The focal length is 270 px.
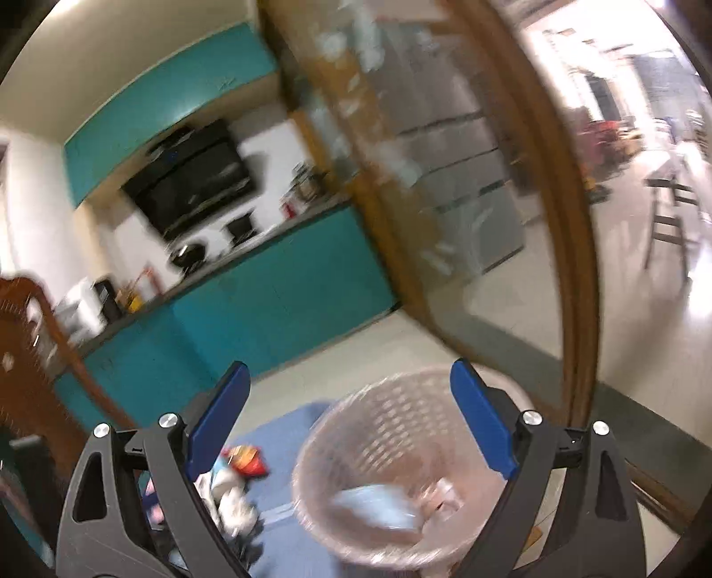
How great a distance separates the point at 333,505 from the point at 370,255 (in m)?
1.431

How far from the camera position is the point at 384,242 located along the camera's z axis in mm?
1386

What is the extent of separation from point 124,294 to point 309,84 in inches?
66.94

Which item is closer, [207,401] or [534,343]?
[207,401]

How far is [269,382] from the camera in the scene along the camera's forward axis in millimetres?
1561

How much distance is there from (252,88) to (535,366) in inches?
81.39

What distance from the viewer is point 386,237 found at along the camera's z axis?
51.68 inches

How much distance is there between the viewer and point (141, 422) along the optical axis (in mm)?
751

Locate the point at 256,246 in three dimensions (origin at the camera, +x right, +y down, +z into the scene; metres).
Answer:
(-0.532, -0.234, 1.454)

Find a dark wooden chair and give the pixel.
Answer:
(31,356)

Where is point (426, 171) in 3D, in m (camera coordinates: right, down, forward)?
(0.196, -0.312, 0.664)

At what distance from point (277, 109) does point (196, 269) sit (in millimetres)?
1359

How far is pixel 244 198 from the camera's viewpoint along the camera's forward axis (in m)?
1.835

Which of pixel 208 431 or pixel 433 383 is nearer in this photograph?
pixel 208 431

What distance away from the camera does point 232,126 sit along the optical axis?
170.4 cm

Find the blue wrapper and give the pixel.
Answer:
(378, 509)

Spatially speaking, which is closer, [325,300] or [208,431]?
[208,431]

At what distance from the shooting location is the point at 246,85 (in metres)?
1.303

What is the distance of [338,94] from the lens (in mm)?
880
